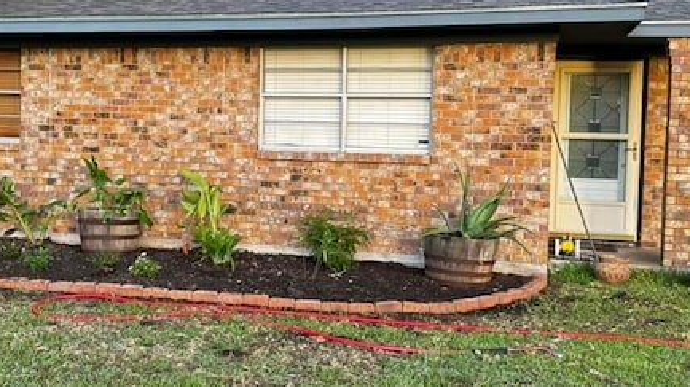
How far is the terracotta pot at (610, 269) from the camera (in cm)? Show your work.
Edge pixels: (594, 269), (631, 269)
True span ≈ 33.2 cm
Apparent span = 631 - 594 = 37 px
Focal length ≈ 750 px
Distance from the camera = focal length · true span / apparent span = 750 · 33.2 / 37 = 673.0 cm
